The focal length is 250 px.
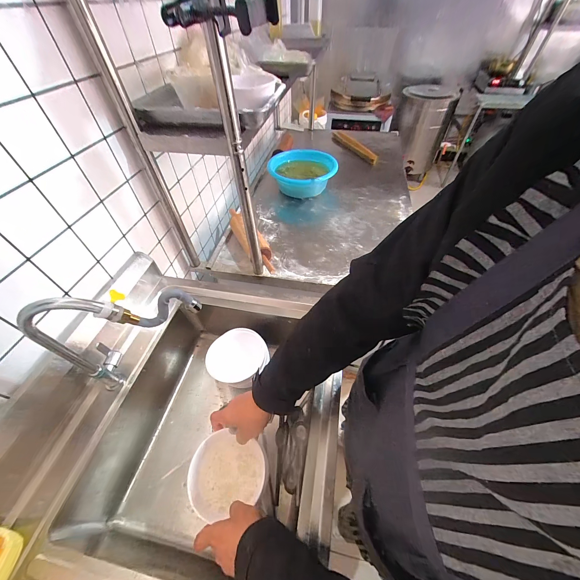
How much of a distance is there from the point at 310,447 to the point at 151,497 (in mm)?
397

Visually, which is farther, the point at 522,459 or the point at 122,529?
the point at 122,529

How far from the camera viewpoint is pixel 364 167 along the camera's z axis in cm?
159.0

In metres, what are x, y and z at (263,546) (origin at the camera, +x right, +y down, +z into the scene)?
(-0.037, 0.364, 0.352)

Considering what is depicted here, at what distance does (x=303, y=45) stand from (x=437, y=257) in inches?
66.84

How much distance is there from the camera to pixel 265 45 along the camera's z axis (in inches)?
42.47

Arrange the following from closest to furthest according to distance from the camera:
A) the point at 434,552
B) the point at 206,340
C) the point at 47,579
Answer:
the point at 434,552
the point at 47,579
the point at 206,340

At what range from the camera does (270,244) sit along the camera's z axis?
1.056 meters

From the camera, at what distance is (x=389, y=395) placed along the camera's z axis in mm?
362

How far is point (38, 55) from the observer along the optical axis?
0.452 meters

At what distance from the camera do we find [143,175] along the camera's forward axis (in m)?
0.686

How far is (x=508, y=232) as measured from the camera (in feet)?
0.586

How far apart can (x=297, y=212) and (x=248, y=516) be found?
1.103m

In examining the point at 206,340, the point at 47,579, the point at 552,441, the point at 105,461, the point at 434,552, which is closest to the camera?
the point at 552,441

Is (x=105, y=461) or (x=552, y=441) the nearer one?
(x=552, y=441)

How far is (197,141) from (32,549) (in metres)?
0.812

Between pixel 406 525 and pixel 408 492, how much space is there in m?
0.036

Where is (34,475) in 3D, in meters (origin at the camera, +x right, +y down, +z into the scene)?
(-0.488, 0.355, 0.475)

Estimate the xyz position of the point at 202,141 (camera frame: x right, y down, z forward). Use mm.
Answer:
(-206, -350, 583)

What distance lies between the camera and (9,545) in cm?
38.5

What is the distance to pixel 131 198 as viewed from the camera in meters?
0.683

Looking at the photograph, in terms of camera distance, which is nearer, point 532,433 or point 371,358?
point 532,433

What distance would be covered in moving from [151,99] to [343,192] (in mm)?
905
